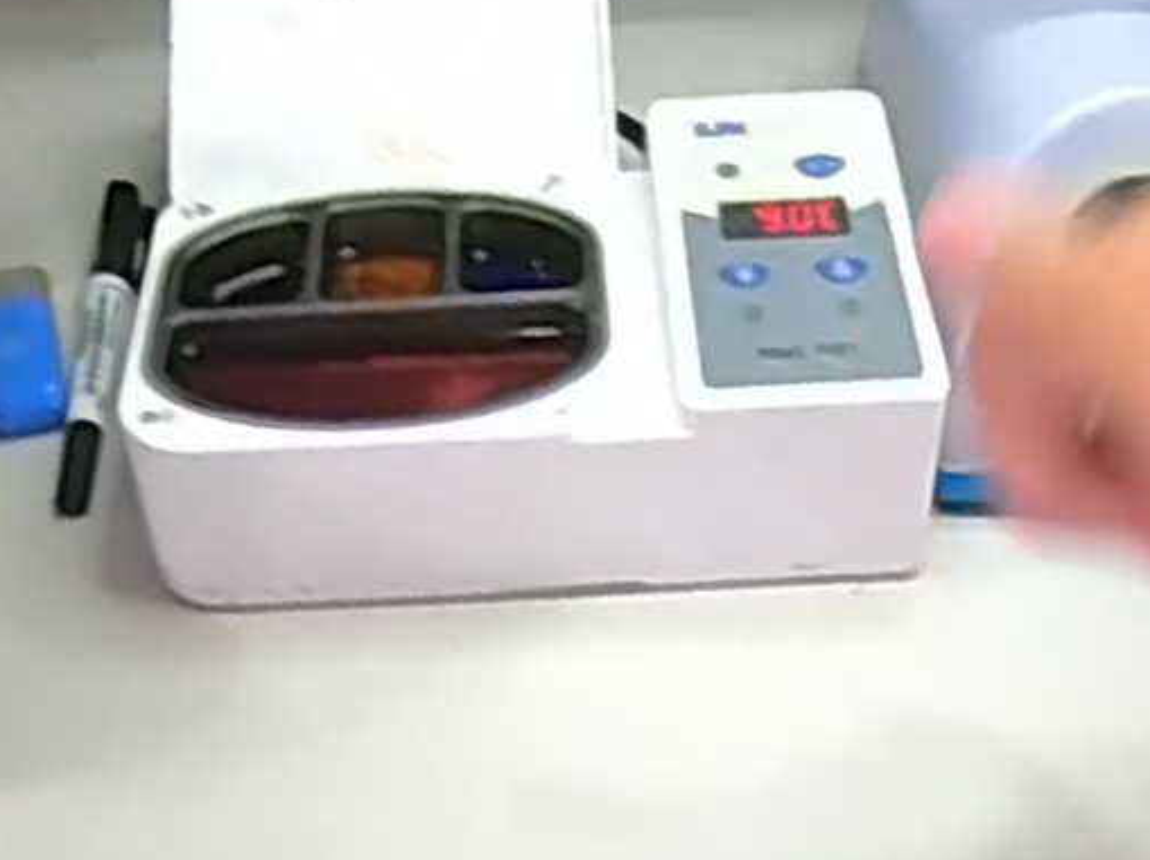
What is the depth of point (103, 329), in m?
0.49
